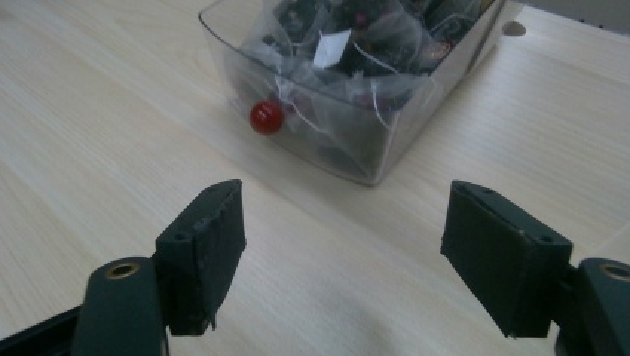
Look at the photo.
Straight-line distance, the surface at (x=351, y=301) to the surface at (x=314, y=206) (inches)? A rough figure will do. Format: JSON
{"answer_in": 2}
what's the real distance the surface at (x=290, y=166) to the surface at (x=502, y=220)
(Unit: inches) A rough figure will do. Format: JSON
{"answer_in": 5}
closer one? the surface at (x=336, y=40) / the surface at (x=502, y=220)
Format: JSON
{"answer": "surface at (x=502, y=220)"}
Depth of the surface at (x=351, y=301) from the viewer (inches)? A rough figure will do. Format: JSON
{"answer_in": 6}
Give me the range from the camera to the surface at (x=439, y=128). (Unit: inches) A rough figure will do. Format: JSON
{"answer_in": 9}
